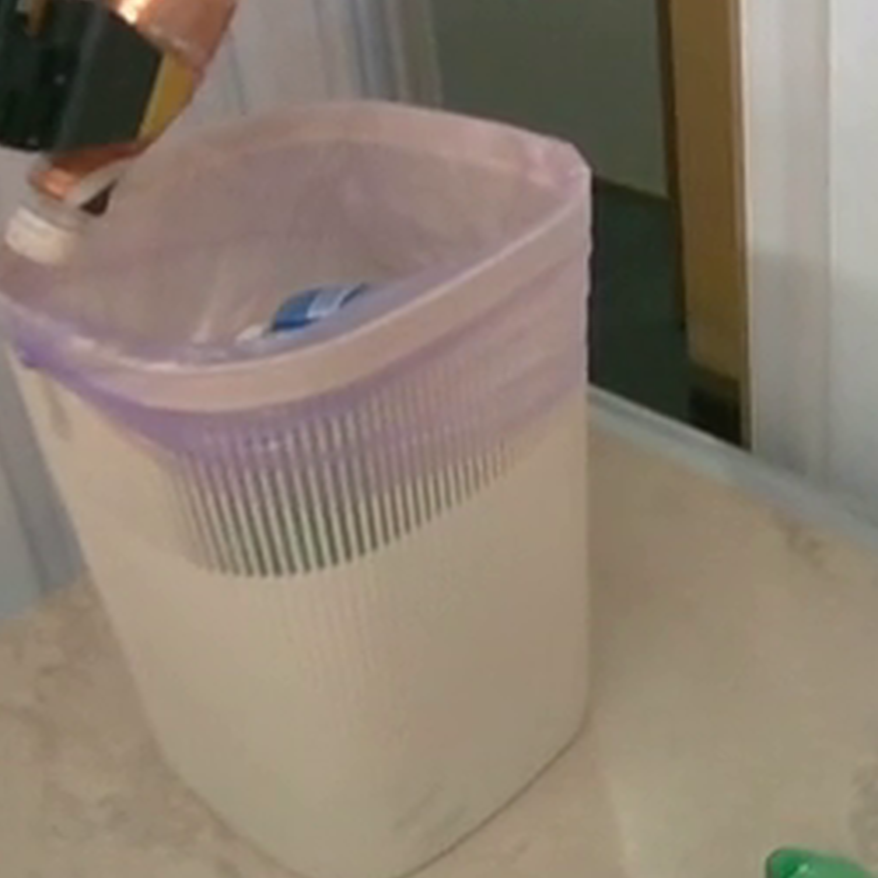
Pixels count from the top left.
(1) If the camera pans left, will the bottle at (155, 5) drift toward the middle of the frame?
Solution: Yes.
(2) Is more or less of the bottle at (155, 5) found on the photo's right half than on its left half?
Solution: Less.
